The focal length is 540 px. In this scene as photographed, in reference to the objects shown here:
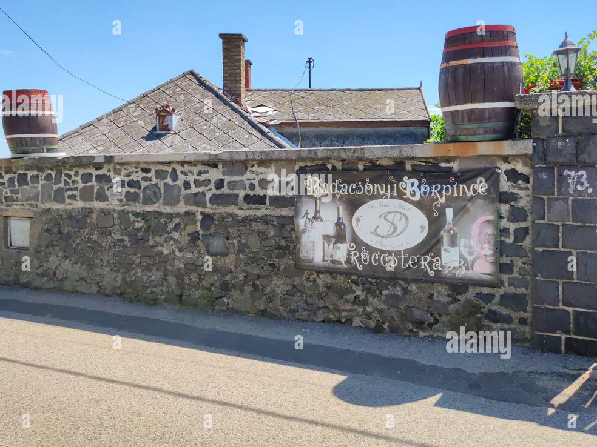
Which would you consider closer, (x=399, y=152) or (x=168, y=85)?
(x=399, y=152)

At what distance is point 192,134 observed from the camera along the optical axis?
10778 mm

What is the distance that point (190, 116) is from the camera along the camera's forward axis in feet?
37.7

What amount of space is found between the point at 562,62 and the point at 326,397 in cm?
373

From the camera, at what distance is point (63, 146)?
10.7 meters

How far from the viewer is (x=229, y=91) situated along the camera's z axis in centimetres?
1368

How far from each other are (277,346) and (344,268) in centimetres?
111

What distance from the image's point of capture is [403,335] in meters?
5.54

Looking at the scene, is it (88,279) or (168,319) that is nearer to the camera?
(168,319)

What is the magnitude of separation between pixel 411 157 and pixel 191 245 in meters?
2.94

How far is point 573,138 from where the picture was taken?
475cm

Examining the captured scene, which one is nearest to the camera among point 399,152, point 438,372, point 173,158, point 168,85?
point 438,372

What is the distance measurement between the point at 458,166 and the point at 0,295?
6.53 meters

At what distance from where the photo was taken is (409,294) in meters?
5.51

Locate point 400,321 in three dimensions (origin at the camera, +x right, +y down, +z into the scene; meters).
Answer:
(1.05, 1.02, 5.57)

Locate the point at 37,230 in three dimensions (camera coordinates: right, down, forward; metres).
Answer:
(-3.82, 0.10, 7.86)

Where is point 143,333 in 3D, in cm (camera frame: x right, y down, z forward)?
(-167, 119, 582)

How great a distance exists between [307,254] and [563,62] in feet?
10.4

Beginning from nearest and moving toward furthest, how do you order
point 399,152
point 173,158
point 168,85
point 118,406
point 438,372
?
point 118,406 < point 438,372 < point 399,152 < point 173,158 < point 168,85

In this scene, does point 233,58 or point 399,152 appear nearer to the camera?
point 399,152

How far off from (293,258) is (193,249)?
4.52 ft

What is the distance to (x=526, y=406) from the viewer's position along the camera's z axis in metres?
3.90

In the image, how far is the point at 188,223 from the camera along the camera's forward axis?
670 cm
